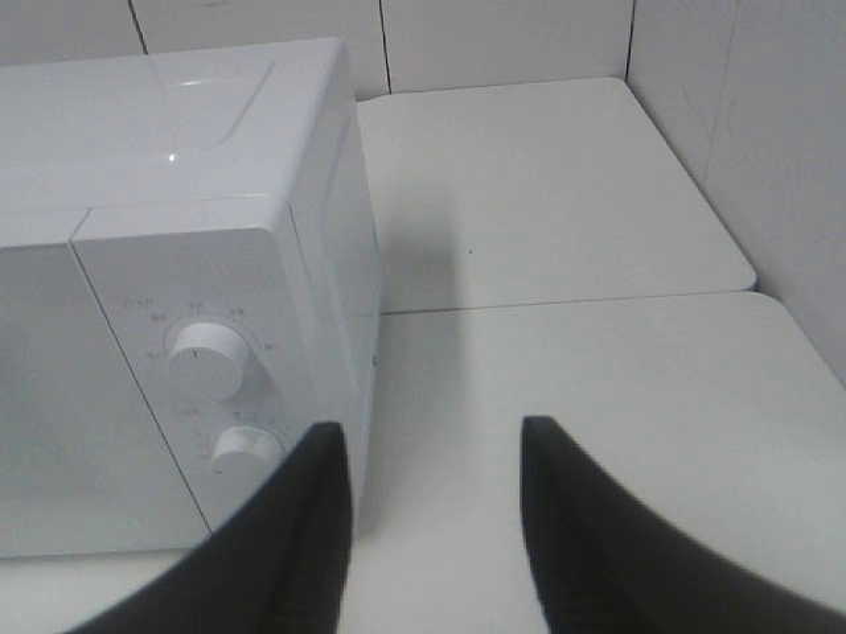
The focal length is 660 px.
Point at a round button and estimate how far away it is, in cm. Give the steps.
Pixel: (209, 355)
Edges: (195, 397), (220, 323)
Apparent span = sqrt((220 - 195)**2 + (397 - 323)**2) = 78 px
True span ~ 4.0 cm
Distance from the camera = focal length * true span / apparent span = 660 * 4.0 / 78 = 33.8 cm
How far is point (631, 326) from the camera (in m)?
0.573
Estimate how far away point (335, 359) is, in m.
0.391
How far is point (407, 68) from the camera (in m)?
0.956
